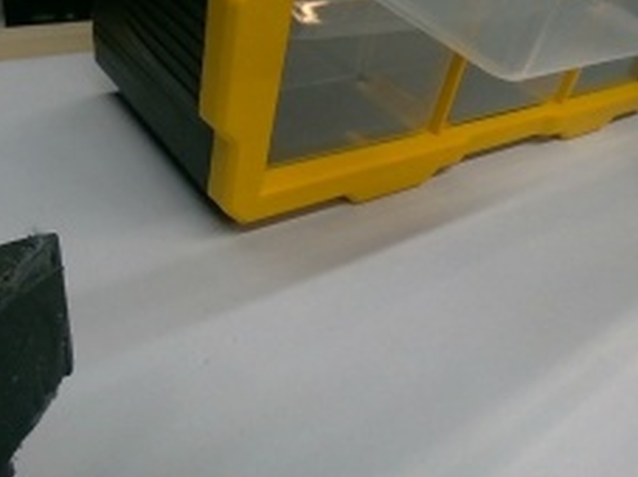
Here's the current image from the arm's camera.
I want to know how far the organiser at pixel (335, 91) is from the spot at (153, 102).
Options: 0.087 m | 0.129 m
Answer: 0.087 m
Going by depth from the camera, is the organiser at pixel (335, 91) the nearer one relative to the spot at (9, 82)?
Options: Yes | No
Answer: Yes
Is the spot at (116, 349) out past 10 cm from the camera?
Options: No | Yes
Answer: Yes
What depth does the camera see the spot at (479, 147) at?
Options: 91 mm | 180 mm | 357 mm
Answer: 357 mm
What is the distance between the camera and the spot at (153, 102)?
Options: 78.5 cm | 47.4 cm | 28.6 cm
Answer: 28.6 cm
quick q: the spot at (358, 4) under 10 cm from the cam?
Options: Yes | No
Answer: No
